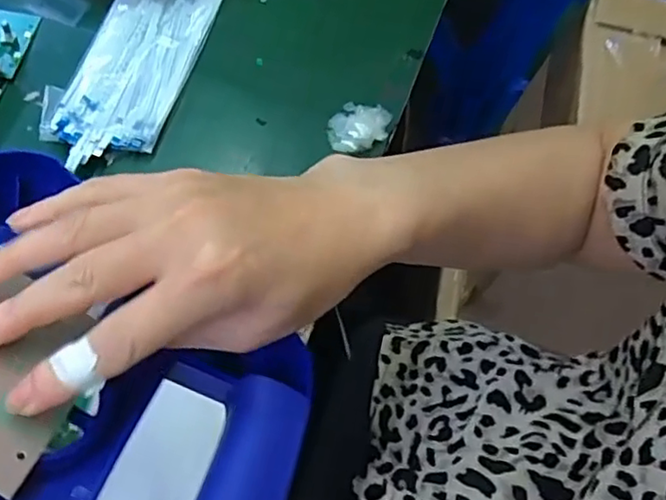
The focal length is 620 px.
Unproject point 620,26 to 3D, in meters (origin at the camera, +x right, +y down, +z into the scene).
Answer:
(0.301, -0.244, 0.722)

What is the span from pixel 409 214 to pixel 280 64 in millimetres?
300

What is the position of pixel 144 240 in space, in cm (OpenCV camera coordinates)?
(-6.7, -0.3, 21.2)

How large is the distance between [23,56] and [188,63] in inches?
5.56

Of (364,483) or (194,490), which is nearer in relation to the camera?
(194,490)

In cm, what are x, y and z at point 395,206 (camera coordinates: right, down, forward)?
(2.4, -1.9, 26.6)

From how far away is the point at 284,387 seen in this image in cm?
25.6

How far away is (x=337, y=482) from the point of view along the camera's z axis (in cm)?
44.6

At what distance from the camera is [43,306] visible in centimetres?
21.1

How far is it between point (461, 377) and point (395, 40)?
0.28m

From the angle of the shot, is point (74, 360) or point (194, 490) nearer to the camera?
point (74, 360)

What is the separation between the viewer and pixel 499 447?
0.41m

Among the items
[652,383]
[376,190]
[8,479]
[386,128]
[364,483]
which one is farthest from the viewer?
[386,128]

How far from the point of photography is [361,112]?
0.47m

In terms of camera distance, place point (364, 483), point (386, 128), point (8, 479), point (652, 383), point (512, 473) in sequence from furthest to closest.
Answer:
point (386, 128)
point (364, 483)
point (512, 473)
point (652, 383)
point (8, 479)

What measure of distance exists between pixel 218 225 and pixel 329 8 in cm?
39.2

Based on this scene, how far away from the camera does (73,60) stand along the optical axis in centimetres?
48.0

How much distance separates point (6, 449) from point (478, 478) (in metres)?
0.27

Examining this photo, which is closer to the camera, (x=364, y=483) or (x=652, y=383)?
(x=652, y=383)

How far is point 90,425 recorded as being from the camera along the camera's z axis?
0.23 meters

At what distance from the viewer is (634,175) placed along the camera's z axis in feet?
1.08

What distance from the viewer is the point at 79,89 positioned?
453 mm

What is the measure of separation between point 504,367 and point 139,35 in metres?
0.38
